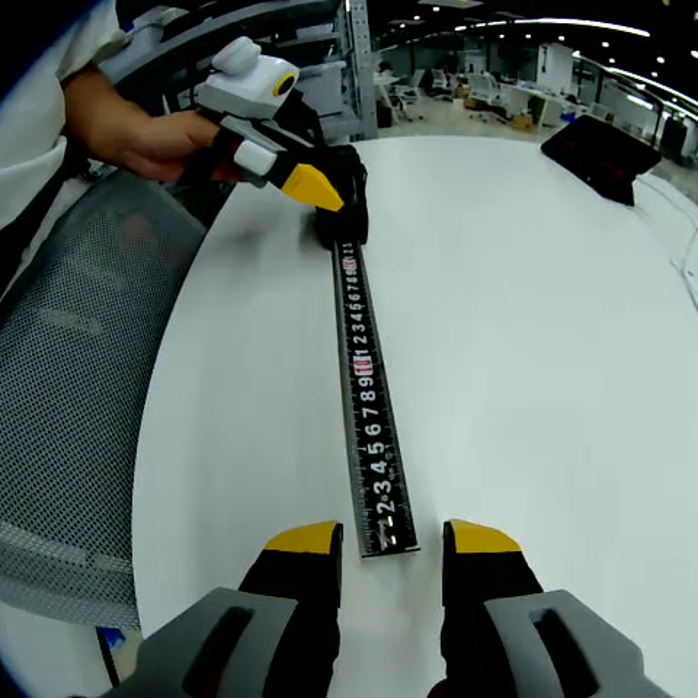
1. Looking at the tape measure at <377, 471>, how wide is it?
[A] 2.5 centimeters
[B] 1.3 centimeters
[A]
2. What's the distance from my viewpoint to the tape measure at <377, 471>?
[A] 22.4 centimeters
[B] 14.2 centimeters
[B]
